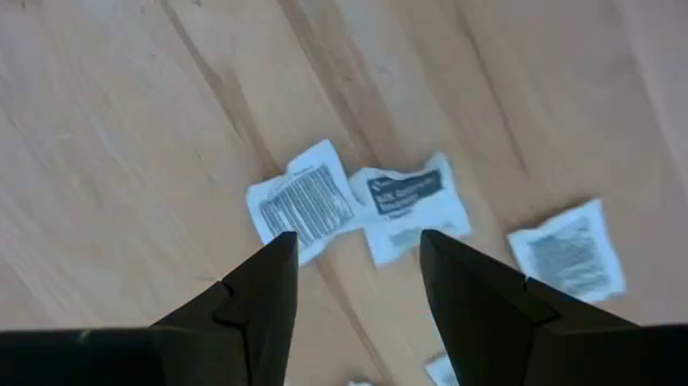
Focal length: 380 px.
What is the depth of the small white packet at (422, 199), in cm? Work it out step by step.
Real span: about 4.1 cm
Opposite edges: (377, 215), (454, 189)
Apparent span = sqrt((454 - 377)^2 + (215 - 189)^2) = 81 px
Distance from the camera = focal length * real span / apparent span = 380 * 4.1 / 81 = 19.2 cm
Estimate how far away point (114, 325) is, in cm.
20.5
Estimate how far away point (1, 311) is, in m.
0.20
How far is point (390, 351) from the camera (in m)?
0.21
